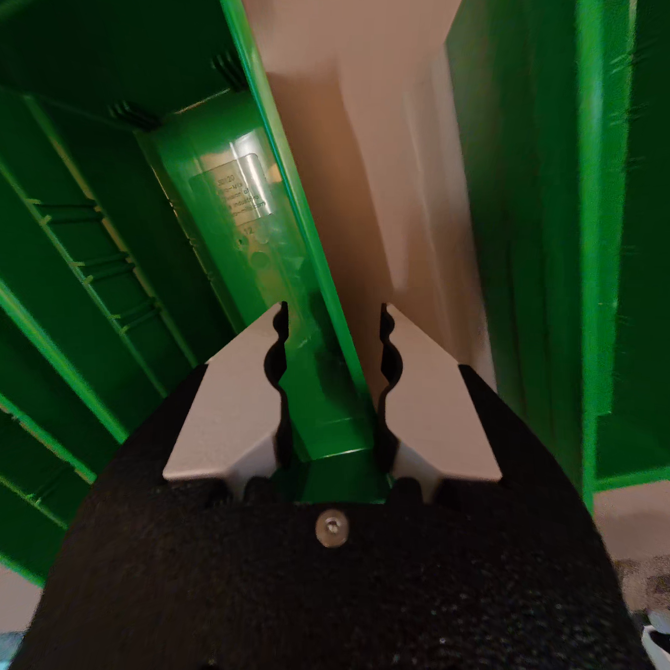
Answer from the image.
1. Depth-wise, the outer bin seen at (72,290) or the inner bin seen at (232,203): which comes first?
outer bin
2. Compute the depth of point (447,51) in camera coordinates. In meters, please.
0.137
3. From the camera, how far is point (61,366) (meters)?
0.100
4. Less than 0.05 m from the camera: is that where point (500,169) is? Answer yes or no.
no
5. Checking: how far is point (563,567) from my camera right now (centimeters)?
4.9
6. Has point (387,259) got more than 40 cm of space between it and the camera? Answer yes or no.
no
